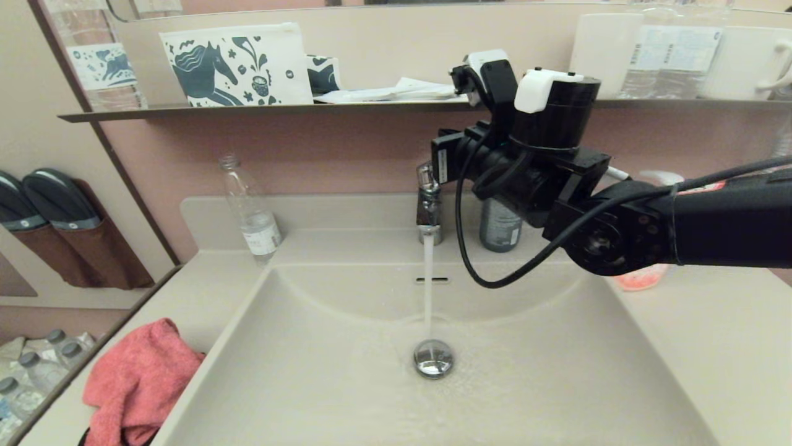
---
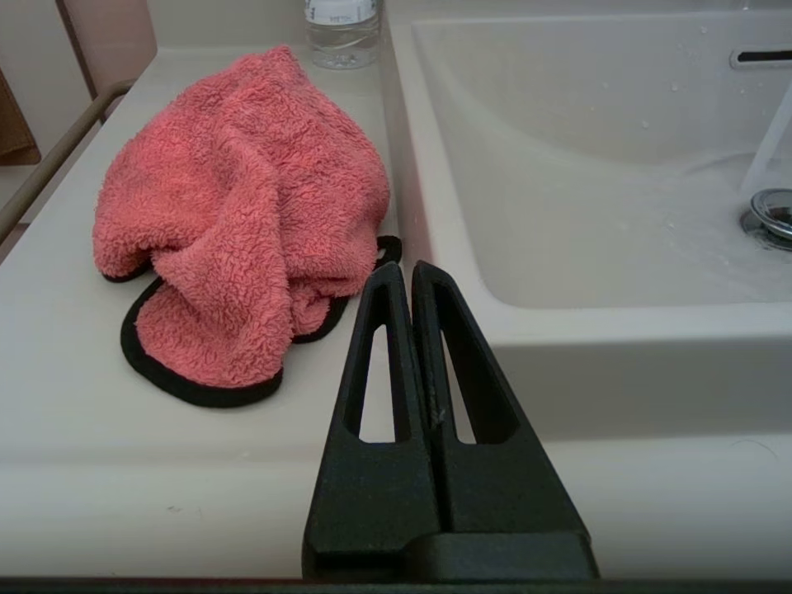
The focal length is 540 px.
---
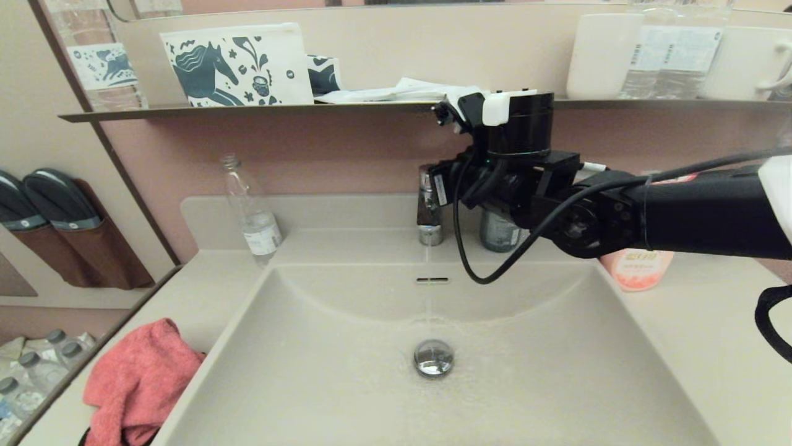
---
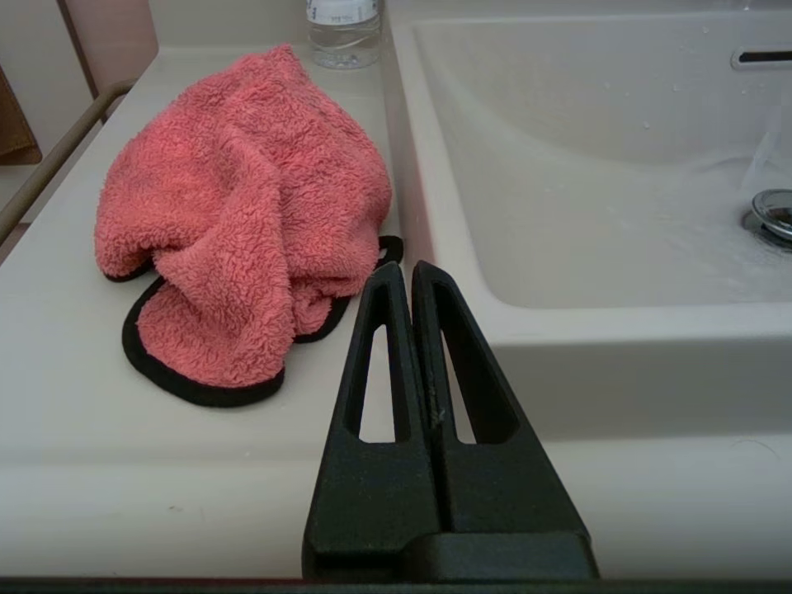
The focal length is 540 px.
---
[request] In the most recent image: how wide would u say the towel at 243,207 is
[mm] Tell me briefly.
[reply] Best guess: 151mm.
